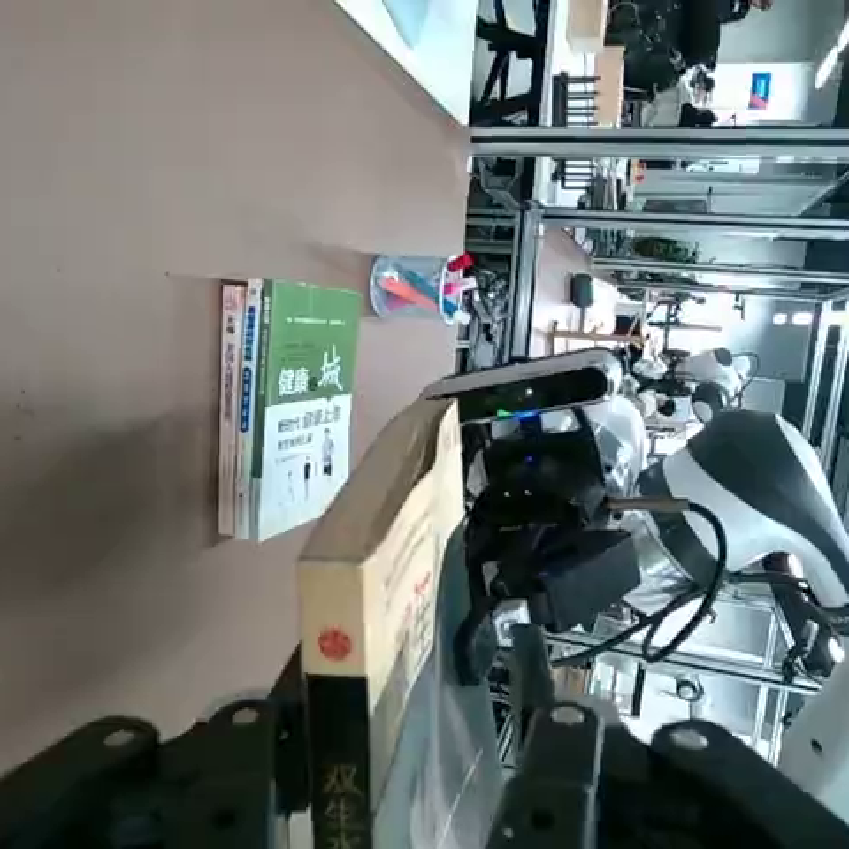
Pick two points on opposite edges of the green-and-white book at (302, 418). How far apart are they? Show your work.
Physical size ≈ 23.6 cm
Edges: (295, 526), (312, 285)
Size in the image = √((312 - 295)² + (526 - 285)²) = 242 px
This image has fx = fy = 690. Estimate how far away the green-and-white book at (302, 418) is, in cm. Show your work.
Depth = focal length · physical size / size in the image = 690 · 23.6 / 242 = 67.3 cm
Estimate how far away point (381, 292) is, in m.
0.89
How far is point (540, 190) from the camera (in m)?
1.82
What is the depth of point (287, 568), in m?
0.76
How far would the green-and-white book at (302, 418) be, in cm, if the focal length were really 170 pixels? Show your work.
Depth = focal length · physical size / size in the image = 170 · 23.6 / 242 = 16.6 cm
